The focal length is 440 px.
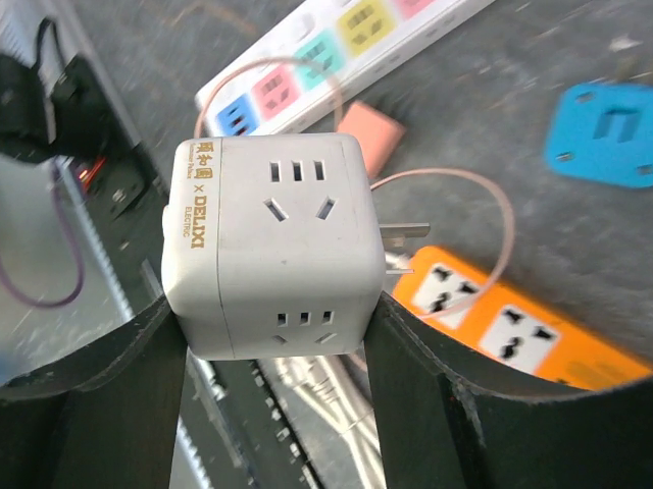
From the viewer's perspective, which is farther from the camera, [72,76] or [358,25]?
[72,76]

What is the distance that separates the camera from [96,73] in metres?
0.483

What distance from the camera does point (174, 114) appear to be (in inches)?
17.19

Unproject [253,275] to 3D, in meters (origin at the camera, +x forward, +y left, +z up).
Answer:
(0.107, 0.018, -0.008)

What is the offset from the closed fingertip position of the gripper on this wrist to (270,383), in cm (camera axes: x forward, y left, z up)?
(25.0, 3.5, -11.0)

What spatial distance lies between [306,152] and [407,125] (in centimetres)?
22.8

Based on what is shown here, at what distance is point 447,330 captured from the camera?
0.982ft

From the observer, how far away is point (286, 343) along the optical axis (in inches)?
5.20

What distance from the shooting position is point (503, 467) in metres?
0.060

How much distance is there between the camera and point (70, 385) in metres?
0.065

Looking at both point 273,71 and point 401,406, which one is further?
point 273,71

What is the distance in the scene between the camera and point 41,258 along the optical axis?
54.0 cm

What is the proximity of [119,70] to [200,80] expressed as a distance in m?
0.123

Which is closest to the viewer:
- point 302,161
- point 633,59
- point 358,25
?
point 302,161

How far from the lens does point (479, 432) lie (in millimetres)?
61

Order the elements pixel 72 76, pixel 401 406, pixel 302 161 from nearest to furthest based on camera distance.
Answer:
pixel 401 406
pixel 302 161
pixel 72 76

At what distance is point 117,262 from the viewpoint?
1.550ft

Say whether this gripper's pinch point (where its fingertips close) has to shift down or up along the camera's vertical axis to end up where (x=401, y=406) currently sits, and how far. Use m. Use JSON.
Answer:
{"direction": "down", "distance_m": 0.018}

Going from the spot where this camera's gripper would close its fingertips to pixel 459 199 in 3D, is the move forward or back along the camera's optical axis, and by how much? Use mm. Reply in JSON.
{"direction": "forward", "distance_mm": 176}

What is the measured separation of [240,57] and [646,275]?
12.87 inches

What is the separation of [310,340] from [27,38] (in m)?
0.640

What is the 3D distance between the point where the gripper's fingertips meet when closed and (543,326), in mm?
196

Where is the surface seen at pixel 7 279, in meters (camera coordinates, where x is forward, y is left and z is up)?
(0.576, 0.450, -0.050)

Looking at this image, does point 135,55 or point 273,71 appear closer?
point 273,71

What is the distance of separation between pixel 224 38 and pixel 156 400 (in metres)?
0.391

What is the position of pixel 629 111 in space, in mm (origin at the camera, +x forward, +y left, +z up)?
(270, -172, 76)

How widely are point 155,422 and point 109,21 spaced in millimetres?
523
